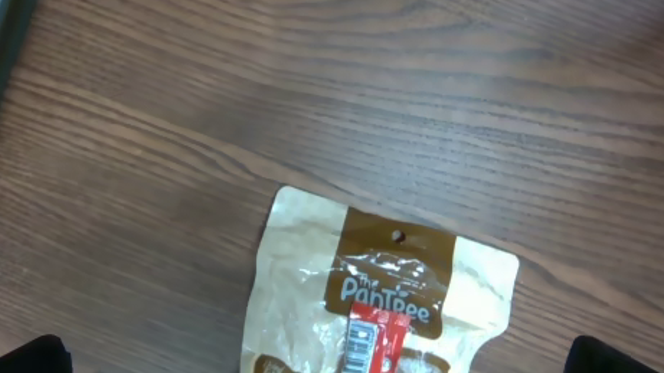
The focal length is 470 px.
What distance separates the point at (514, 51) from the point at (465, 337)? Measure in cm.
Around 18 centimetres
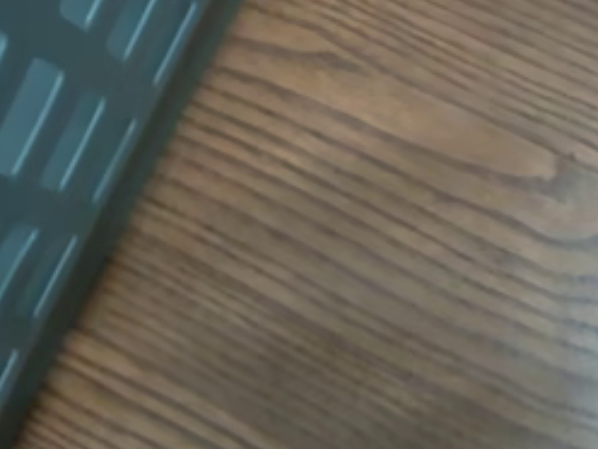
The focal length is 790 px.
What distance separates the point at (490, 35) from the point at (406, 220)? Measure in cm.
Around 7 centimetres
